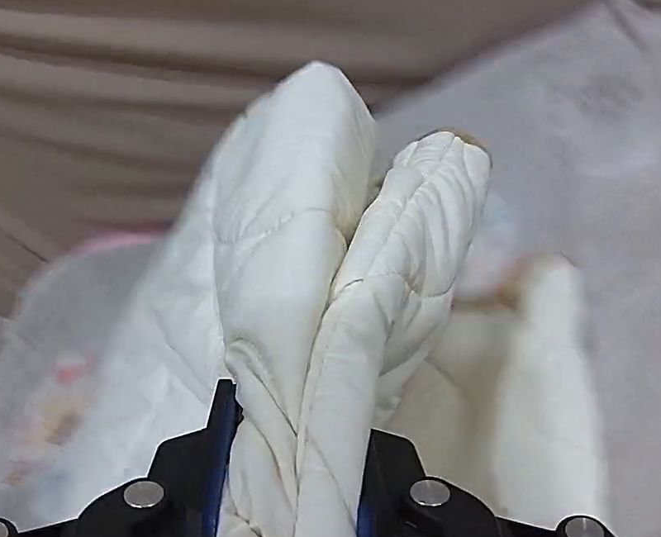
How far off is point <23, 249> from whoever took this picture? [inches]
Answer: 29.6 in
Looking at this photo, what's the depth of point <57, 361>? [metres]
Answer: 0.638 m
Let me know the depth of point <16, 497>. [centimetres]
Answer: 46.5 cm
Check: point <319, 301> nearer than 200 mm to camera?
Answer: yes
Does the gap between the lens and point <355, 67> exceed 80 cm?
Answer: no
